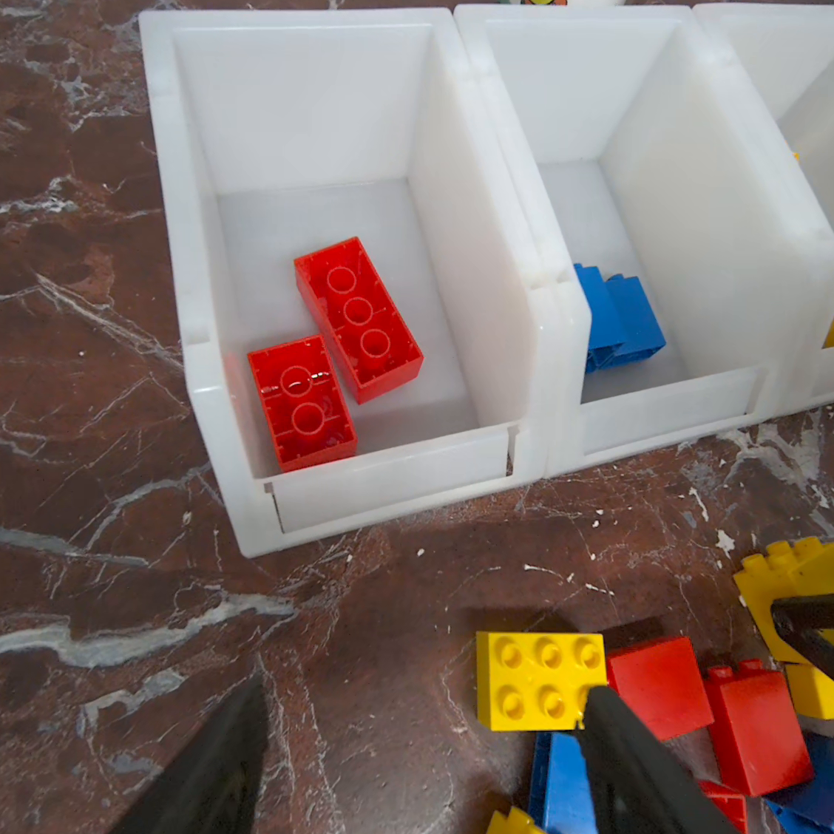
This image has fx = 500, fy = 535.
Prompt: Left or right: where is the blue brick at pixel (561, 805) relative to the jaws?
Response: Right

Prompt: Distance between end-effector fingertips and the yellow lego at pixel (537, 672)? Write numbers in words.
Response: One hundred thirteen millimetres

Prompt: Distance from the end of the fingers to the red lego at pixel (378, 355), please. Write numbers in words.
Response: One hundred fifty-seven millimetres

